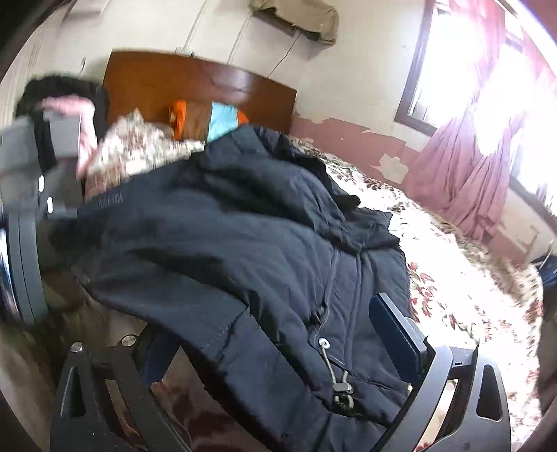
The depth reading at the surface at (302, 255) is 0.24 m.
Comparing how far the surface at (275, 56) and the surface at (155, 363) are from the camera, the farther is the surface at (275, 56).
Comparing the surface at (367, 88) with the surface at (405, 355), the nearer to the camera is the surface at (405, 355).
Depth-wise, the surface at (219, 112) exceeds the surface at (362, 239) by 0.73 m.
